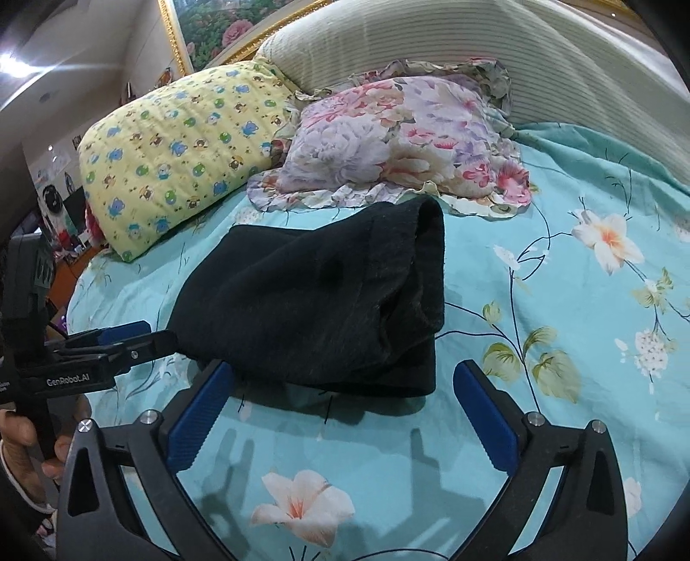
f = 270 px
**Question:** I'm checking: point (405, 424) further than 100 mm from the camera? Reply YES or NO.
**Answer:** YES.

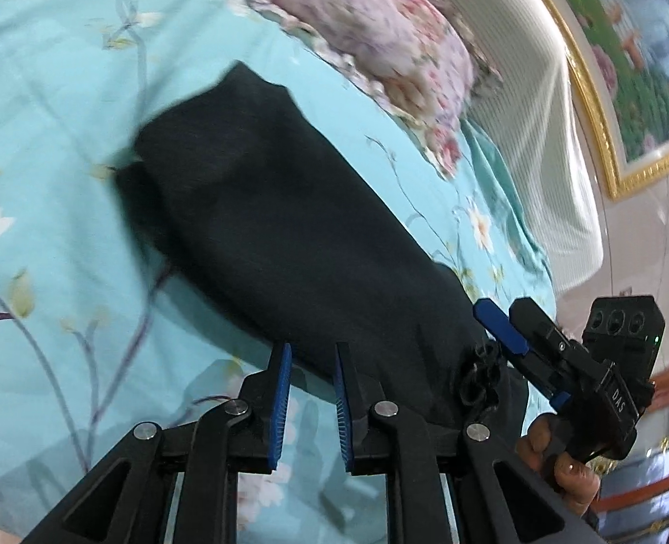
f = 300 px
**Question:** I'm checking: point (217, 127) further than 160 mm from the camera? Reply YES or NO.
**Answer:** NO.

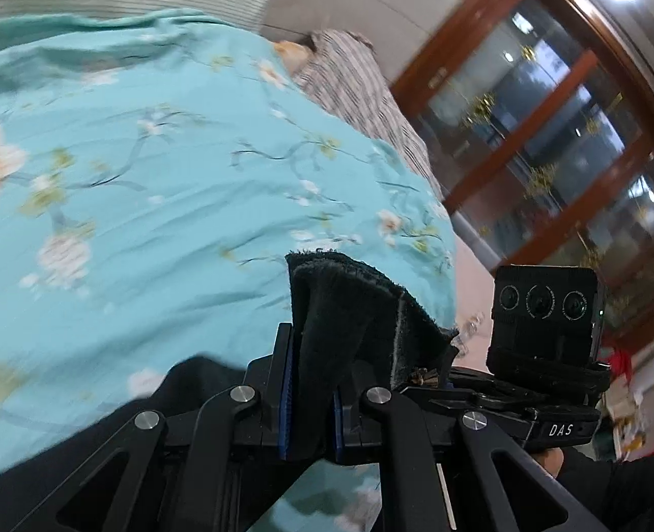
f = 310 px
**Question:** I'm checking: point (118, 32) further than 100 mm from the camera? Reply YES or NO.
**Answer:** YES.

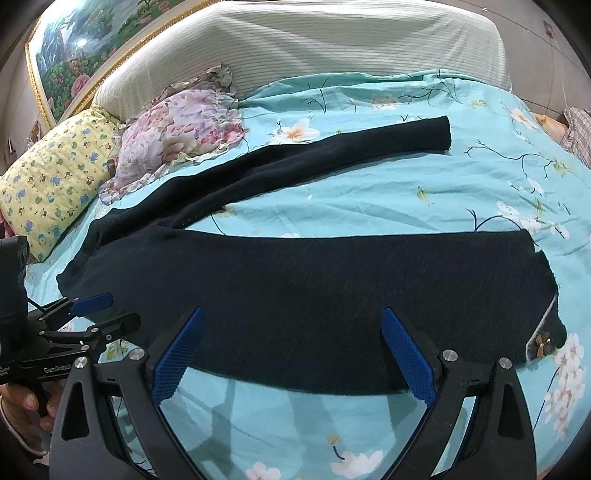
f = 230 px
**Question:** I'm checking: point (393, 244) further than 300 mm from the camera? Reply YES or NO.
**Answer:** NO.

